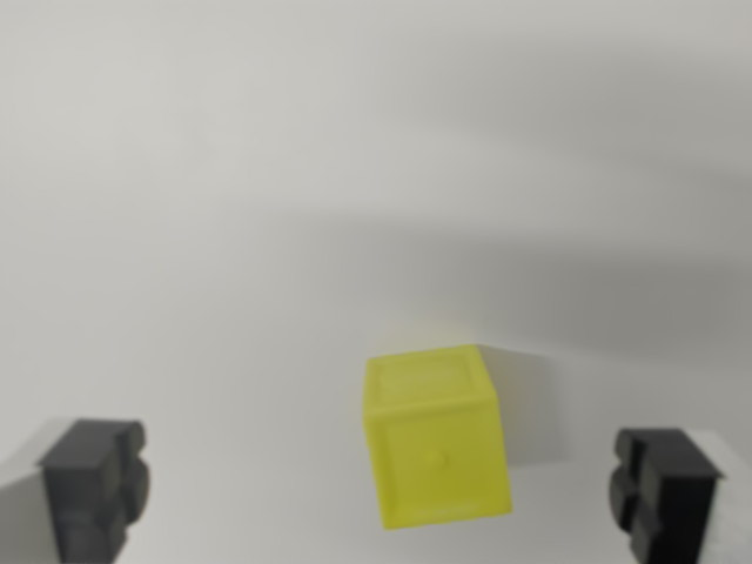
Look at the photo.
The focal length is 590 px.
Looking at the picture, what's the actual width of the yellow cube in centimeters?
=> 5.2
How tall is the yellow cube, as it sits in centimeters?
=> 5.5
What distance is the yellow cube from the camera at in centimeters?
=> 23.3
